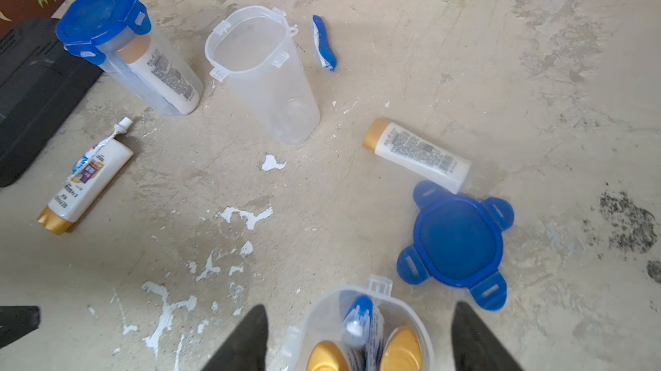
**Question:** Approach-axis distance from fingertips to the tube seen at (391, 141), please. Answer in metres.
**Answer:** 0.249 m ahead.

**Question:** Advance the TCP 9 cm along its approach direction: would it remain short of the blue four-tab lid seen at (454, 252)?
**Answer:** yep

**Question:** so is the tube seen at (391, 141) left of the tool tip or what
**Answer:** nope

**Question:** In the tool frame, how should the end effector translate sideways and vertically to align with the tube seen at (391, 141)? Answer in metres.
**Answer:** The sideways and vertical offset from the gripper's axis to the tube seen at (391, 141) is 0.036 m to the right and 0.061 m down.

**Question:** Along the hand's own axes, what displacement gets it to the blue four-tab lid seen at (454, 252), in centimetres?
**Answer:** It's 9.5 cm to the right, 13.4 cm down and 16.5 cm forward in the gripper's frame.

